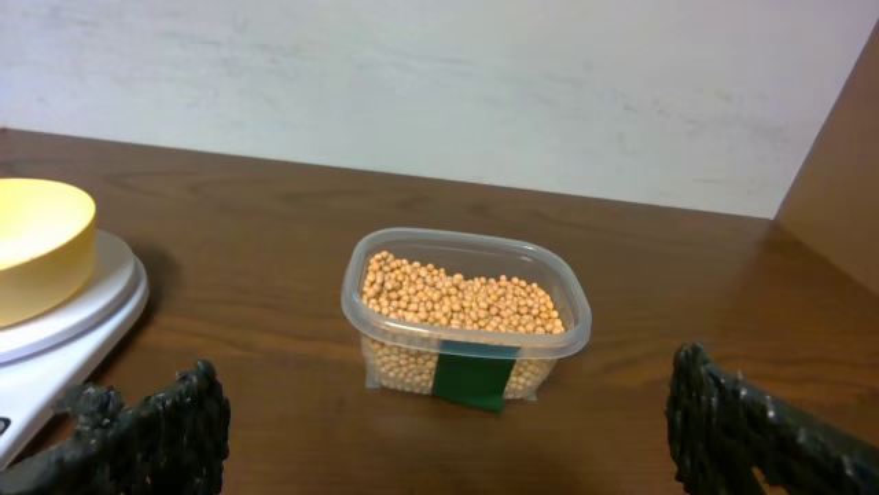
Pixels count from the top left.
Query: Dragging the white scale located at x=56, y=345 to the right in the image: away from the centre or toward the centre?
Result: Toward the centre.
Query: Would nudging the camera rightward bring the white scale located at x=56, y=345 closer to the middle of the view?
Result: No.
